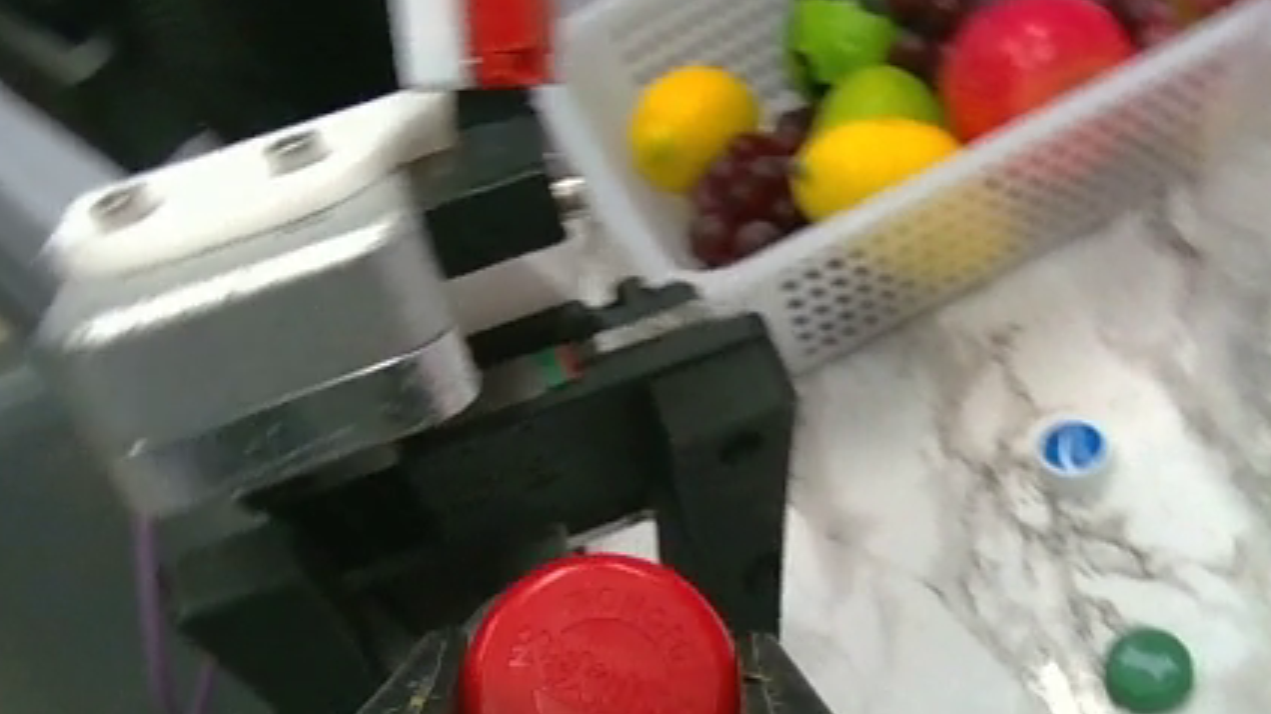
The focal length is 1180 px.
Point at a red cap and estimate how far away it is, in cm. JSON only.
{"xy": [598, 661], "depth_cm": 12.9}
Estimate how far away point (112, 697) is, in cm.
60.4
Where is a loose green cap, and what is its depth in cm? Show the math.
Pixel: (1152, 667)
Edge pixels: (1104, 672), (1194, 672)
Apparent size = 1194 - 1104 = 90 px
True size ≈ 3.0 cm
Distance = focal length × true size / apparent size = 1180 × 3.0 / 90 = 39.3 cm
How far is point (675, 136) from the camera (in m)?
0.607
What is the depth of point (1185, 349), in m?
0.504
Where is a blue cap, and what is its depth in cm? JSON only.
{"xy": [1068, 448], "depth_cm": 47.7}
